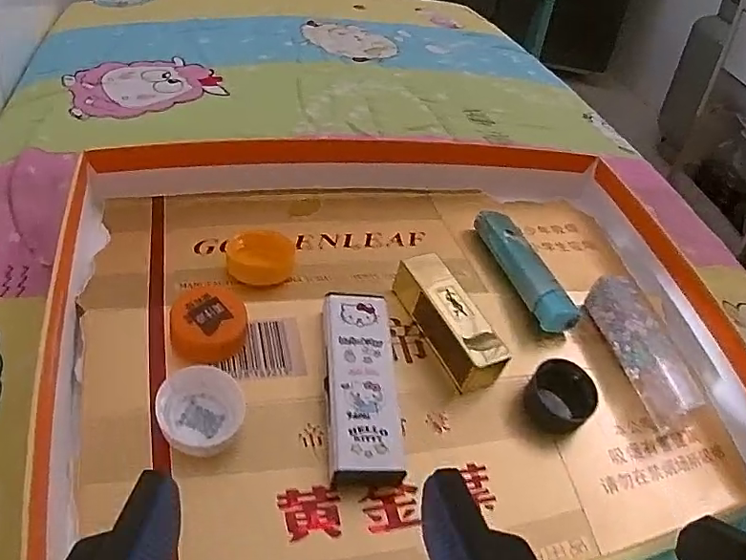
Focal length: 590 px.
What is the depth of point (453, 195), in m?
0.322
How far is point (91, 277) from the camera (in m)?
0.246
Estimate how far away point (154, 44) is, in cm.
45.7
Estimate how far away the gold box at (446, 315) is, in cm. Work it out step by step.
Physical span ≈ 6.2 cm
Edge pixels: (408, 258), (492, 382)
Span in the image = √((492 − 408)² + (382 − 258)²) = 150 px
Distance from the camera = focal length × physical span / span in the image = 590 × 6.2 / 150 = 24.4 cm
